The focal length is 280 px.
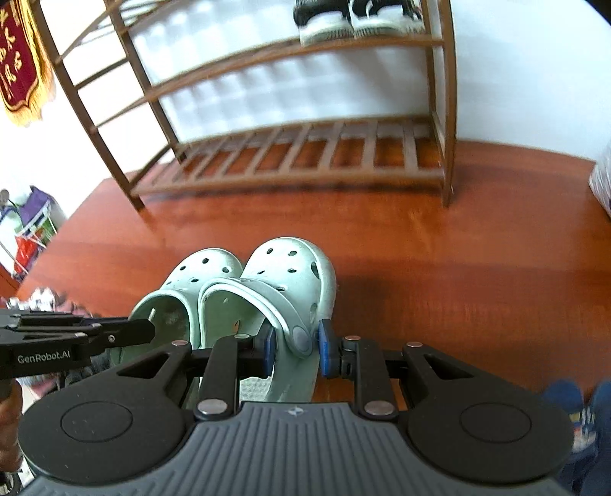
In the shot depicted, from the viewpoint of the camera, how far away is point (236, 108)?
0.613 metres

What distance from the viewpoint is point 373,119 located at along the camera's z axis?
52.5 cm

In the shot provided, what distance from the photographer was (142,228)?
22.61 inches

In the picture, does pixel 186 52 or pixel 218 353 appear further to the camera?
pixel 186 52

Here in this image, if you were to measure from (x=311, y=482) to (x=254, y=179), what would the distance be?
1.559 feet

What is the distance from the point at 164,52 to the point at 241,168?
0.380 m

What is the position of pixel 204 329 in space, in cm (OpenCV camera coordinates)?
(-5.1, 4.1, 14.7)

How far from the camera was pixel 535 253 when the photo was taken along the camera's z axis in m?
0.298

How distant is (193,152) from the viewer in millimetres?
714

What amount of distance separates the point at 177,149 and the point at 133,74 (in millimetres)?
276

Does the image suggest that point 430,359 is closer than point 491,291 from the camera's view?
Yes

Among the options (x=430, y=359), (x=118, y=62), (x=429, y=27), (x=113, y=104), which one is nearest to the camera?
(x=430, y=359)

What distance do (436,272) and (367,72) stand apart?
0.414 meters

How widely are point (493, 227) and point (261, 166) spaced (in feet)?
1.559

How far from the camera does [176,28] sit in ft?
1.498

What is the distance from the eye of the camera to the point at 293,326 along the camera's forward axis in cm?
12.5

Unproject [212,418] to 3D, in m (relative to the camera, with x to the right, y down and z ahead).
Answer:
(-0.018, 0.035, 0.051)

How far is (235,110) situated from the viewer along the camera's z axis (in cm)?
61.7

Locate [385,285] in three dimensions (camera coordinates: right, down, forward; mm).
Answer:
(108, 38, 339)

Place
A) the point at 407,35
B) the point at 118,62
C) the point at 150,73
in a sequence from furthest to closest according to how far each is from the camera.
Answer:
the point at 150,73, the point at 118,62, the point at 407,35

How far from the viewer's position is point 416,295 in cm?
31.8

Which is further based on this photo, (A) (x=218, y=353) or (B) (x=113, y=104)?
(B) (x=113, y=104)

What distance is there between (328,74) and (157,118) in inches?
18.64
